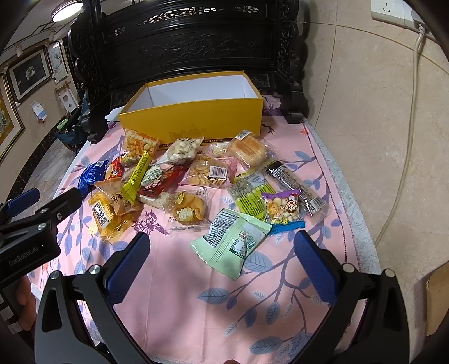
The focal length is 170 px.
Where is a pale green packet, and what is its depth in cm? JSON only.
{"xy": [233, 241], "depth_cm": 23.1}
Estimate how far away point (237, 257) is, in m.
0.225
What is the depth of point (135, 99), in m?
0.393
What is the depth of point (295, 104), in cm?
41.1
